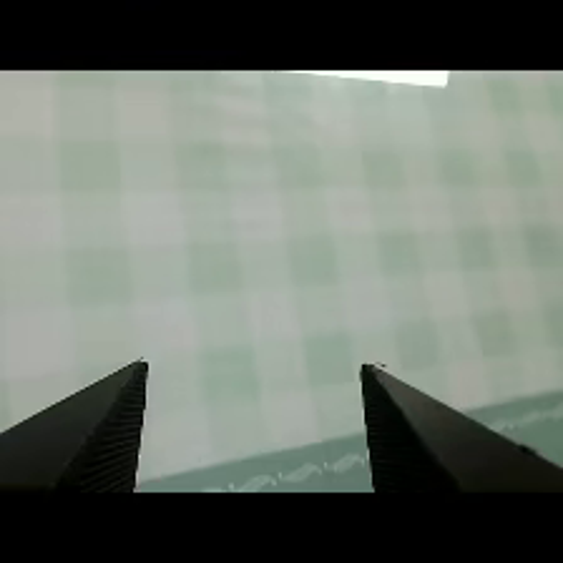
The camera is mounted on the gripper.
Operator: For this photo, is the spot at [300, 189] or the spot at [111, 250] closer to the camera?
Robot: the spot at [111, 250]
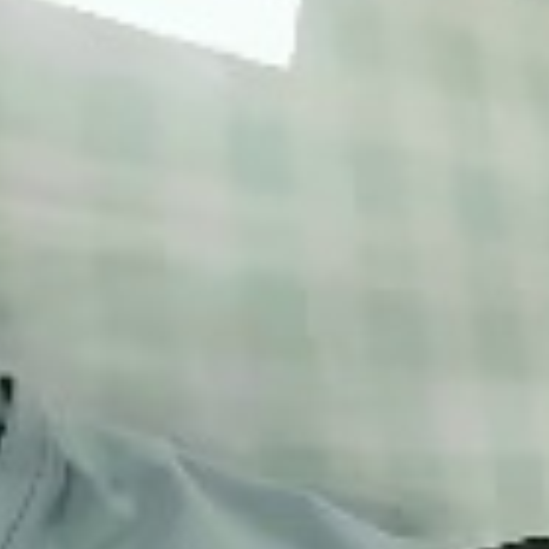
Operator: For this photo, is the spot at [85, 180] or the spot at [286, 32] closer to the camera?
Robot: the spot at [85, 180]
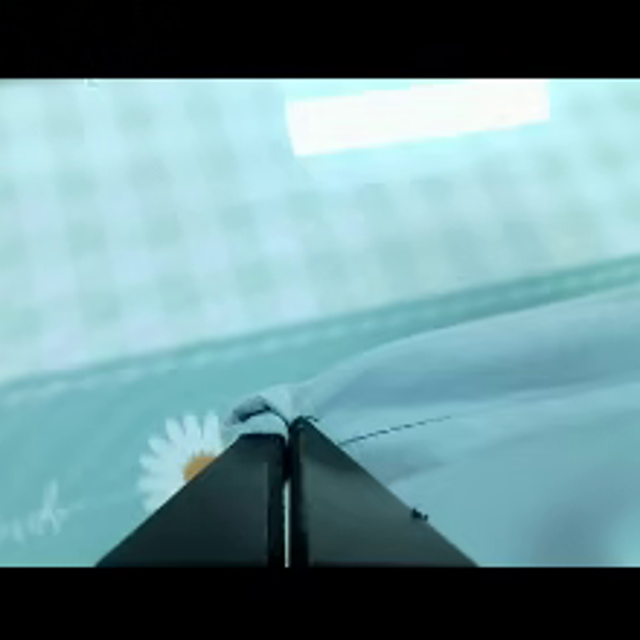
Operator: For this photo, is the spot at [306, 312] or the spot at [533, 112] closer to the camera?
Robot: the spot at [306, 312]
